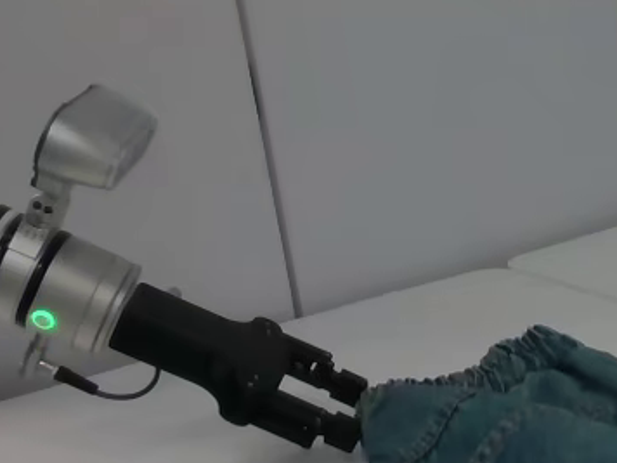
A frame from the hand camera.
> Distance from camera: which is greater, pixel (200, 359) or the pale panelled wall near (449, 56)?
pale panelled wall near (449, 56)
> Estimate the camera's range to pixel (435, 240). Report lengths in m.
0.93
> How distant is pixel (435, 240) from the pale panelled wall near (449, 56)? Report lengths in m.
0.16
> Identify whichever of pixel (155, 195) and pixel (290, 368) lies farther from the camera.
pixel (155, 195)
